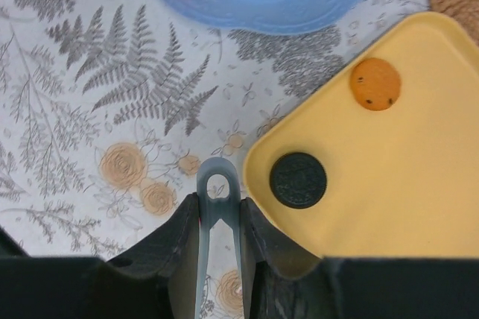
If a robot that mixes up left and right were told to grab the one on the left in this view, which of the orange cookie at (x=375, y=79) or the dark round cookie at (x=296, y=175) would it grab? The orange cookie.
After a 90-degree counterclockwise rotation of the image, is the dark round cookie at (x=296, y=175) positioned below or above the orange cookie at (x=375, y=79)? Below.
